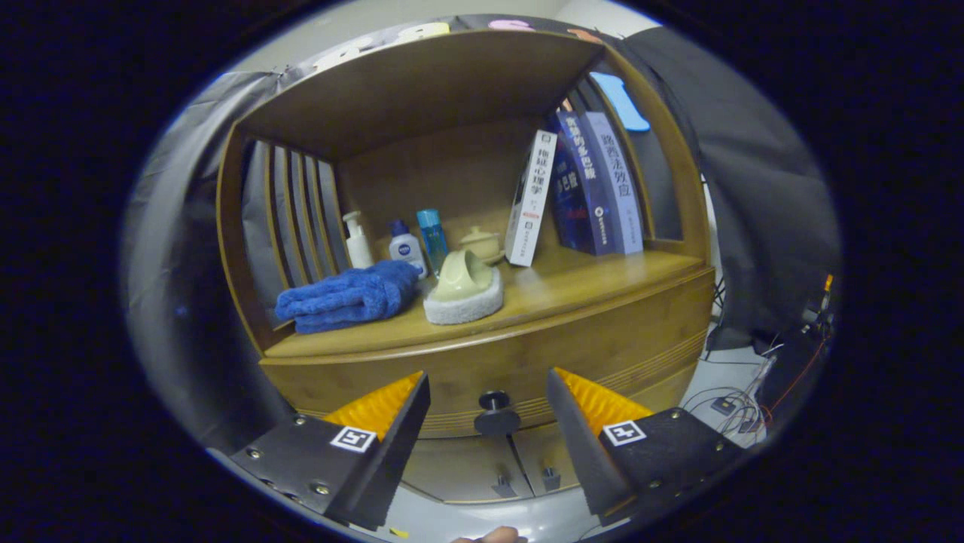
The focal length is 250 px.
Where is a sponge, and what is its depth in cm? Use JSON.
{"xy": [456, 311], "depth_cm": 20.0}
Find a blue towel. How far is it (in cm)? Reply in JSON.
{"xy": [356, 296], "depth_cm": 23.5}
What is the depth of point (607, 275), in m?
0.24
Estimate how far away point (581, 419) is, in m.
0.08
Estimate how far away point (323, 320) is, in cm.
24.0
